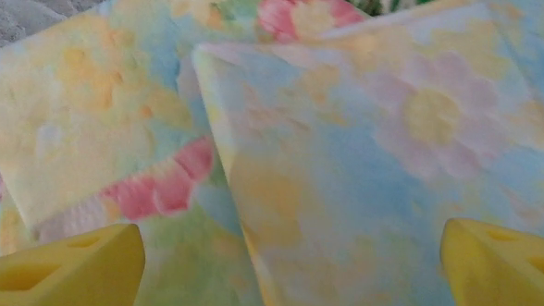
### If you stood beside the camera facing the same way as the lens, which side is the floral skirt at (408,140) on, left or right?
Right

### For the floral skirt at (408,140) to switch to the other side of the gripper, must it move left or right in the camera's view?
Left

